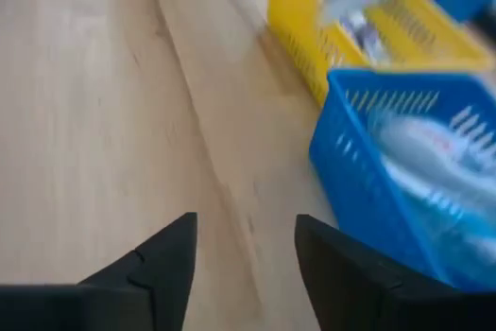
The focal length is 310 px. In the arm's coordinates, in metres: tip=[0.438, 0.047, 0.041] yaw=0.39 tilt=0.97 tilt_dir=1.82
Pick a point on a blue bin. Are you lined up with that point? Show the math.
Blue bin: at (438, 94)
Spot straight below the gripper: (222, 267)
Offset right in the picture ≈ 0.131 m
Offset up in the picture ≈ 0.105 m
Picture right, in the arm's axes = (cos(yaw), sin(yaw)) = (cos(0.39), sin(0.39)) = (0.925, 0.380)
Picture up, in the arm's axes = (-sin(yaw), cos(yaw)) = (-0.380, 0.925)
Move = offset right × picture right + offset up × picture up = 0.131 × (0.925, 0.380) + 0.105 × (-0.380, 0.925) = (0.081, 0.147) m
Goal = tip + move = (0.438, 0.047) + (0.081, 0.147) = (0.519, 0.194) m
Distance to move = √(0.081² + 0.147²) = 0.168 m
Lined up (within 0.02 m)? 0.168 ≥ 0.02, so no
